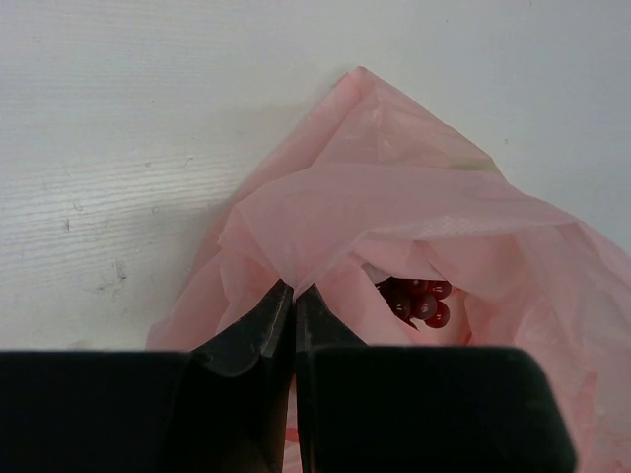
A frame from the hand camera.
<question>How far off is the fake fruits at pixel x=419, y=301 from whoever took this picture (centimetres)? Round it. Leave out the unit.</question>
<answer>26</answer>
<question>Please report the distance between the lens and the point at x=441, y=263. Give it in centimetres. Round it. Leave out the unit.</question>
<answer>24</answer>
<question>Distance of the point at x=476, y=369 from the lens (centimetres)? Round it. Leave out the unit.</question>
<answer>3</answer>
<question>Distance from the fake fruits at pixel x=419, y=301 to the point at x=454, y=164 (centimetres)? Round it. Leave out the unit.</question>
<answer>10</answer>
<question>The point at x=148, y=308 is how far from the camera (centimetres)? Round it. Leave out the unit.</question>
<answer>25</answer>
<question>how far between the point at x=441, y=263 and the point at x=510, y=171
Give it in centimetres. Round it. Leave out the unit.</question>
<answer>17</answer>
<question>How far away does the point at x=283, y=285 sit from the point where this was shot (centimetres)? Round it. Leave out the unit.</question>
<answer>13</answer>
